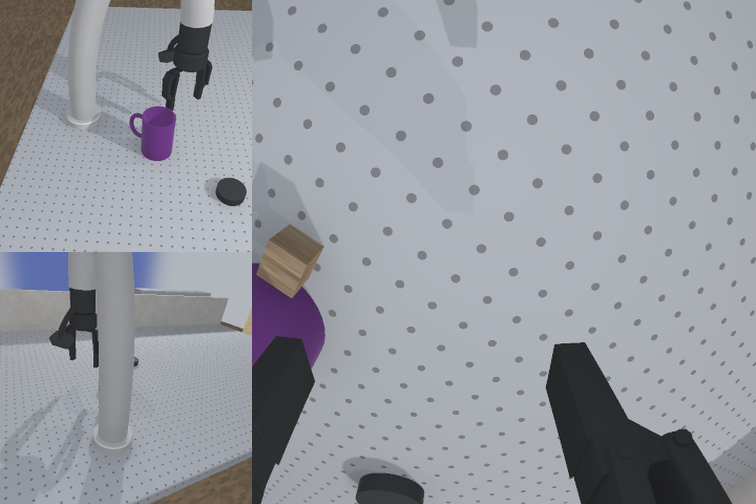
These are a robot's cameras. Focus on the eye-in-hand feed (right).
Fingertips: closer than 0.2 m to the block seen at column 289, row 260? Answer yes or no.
Yes

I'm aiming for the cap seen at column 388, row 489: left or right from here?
Going by the photo, left.

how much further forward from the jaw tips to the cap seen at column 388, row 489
0.058 m along the approach axis.

